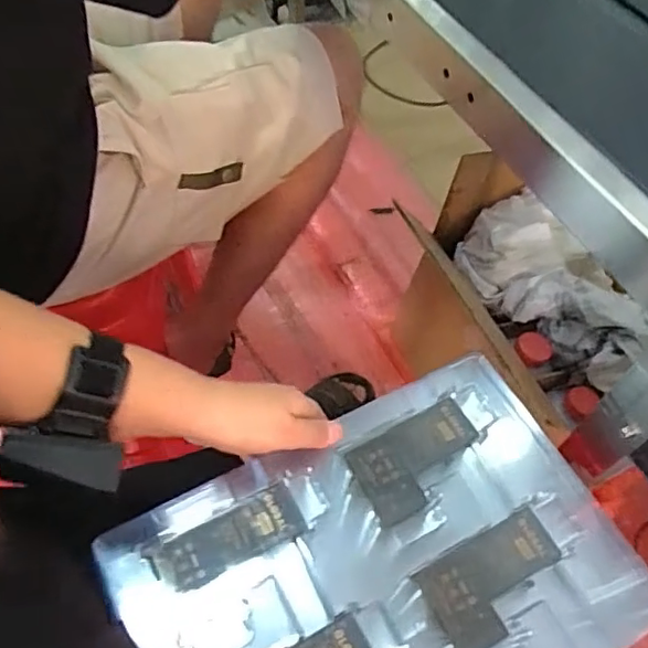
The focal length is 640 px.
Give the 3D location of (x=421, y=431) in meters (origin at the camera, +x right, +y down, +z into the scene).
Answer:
(0.076, 0.084, 0.501)

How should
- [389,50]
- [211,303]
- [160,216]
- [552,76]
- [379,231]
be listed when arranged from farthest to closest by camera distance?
[389,50] → [379,231] → [211,303] → [552,76] → [160,216]

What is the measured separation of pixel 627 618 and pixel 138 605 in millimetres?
331

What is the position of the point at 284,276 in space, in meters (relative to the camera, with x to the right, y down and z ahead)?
(-0.083, -0.099, 1.327)

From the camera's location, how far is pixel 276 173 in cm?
75.7

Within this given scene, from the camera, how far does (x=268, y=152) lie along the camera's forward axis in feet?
2.38

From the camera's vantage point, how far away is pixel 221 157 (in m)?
0.68

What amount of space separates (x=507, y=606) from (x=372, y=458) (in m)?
0.14

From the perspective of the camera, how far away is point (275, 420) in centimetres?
43.8

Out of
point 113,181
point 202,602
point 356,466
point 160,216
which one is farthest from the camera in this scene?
point 160,216

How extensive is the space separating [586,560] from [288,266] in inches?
37.23

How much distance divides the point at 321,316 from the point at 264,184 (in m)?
0.52

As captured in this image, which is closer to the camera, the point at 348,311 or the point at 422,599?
the point at 422,599

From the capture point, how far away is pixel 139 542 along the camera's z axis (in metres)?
0.44

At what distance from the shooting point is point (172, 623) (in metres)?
0.42

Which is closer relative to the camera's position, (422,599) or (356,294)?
(422,599)

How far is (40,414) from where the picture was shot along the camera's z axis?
377 millimetres

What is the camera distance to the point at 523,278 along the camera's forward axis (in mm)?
925

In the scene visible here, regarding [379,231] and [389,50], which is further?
[389,50]

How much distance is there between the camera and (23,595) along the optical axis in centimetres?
41.0

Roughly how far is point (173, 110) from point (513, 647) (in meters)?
0.55

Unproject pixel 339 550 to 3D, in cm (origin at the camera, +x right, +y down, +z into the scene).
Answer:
(1.1, 16.0, 45.0)

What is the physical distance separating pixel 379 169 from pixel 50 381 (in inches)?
45.59
